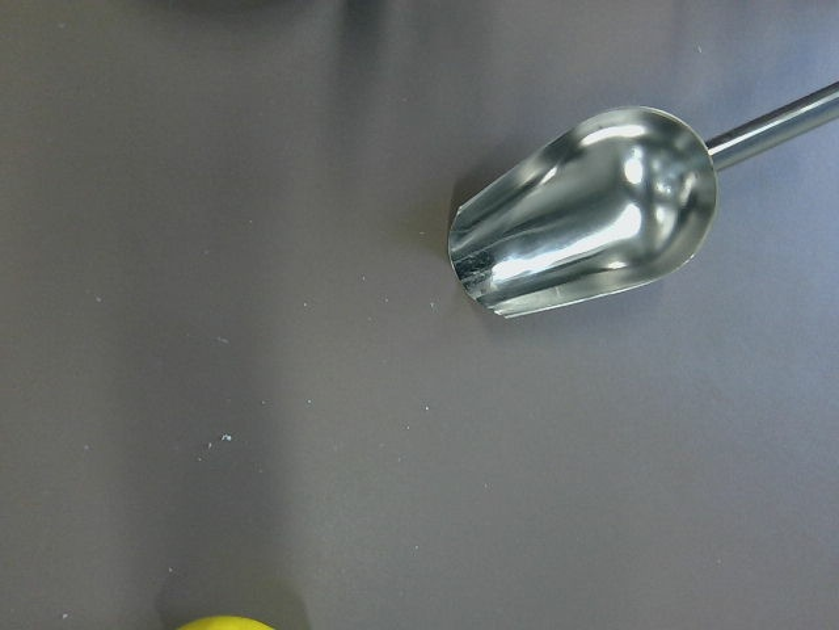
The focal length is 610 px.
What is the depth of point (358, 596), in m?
0.372
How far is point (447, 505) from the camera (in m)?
0.374
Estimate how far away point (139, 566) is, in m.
0.357
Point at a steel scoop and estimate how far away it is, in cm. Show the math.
Position in the image: (584, 211)
Opposite edges: (614, 109), (686, 261)
Span in the image = √((686 - 614)² + (261 - 109)²) = 168 px
True span ≈ 9.3 cm
Distance from the camera = focal length × true span / span in the image = 610 × 9.3 / 168 = 33.8 cm
